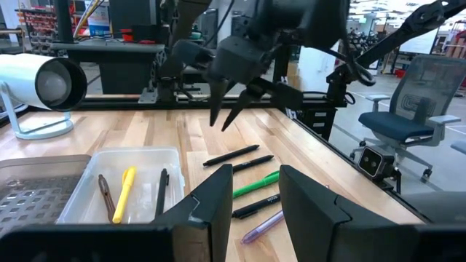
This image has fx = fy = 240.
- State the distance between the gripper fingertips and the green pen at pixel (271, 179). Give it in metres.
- 0.318m.
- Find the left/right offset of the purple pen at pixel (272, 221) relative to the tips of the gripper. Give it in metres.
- 0.041m to the right to line up with the purple pen at pixel (272, 221).
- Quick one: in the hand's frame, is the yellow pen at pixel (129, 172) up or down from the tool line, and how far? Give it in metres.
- The TCP, moving up or down in gripper coordinates to center on the yellow pen at pixel (129, 172), needs to go 0.132m down.
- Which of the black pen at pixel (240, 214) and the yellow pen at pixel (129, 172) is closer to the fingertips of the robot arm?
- Closest is the black pen.
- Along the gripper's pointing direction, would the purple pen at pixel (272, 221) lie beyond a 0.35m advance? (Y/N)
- N
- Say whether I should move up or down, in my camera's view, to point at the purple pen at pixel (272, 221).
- Looks like down.
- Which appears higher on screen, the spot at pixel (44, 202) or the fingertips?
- The fingertips are higher in the image.
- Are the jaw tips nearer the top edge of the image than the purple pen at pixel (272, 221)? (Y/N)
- Y.
